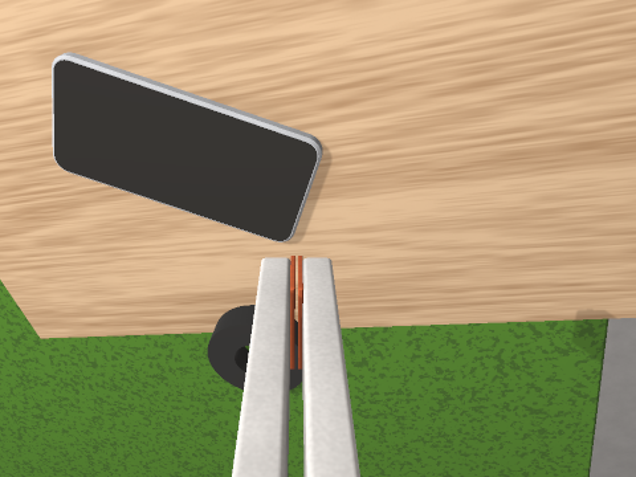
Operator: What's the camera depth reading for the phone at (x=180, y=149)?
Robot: Its depth is about 11.0 inches.
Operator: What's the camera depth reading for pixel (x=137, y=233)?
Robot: Its depth is about 12.9 inches.
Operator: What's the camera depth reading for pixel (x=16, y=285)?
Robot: Its depth is about 14.7 inches.
